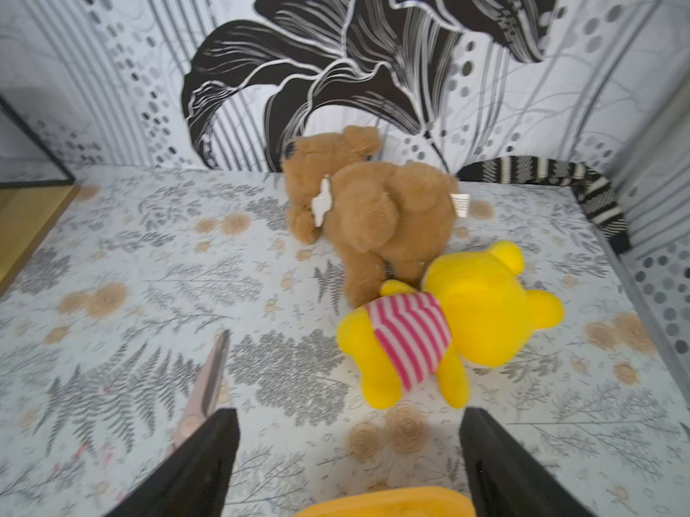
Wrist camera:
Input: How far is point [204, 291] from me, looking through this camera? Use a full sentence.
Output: Point [204, 291] is at a depth of 35.5 cm.
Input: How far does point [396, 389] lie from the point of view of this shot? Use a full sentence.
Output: Point [396, 389] has a depth from the camera of 24.0 cm.
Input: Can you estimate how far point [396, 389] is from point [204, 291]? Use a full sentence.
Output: Point [204, 291] and point [396, 389] sit about 25.0 cm from each other.
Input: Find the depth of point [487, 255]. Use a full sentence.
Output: The photo places point [487, 255] at a depth of 28.3 cm.
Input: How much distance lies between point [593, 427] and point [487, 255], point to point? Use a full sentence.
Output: The straight-line distance between point [593, 427] and point [487, 255] is 17.3 cm.
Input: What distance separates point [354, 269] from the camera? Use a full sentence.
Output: From the viewpoint of this photo, point [354, 269] is 32.2 cm away.
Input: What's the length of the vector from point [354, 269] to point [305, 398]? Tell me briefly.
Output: Straight-line distance, point [354, 269] to point [305, 398]: 13.1 cm.
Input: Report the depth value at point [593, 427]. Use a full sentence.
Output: The distance between the lens and point [593, 427] is 26.2 cm.
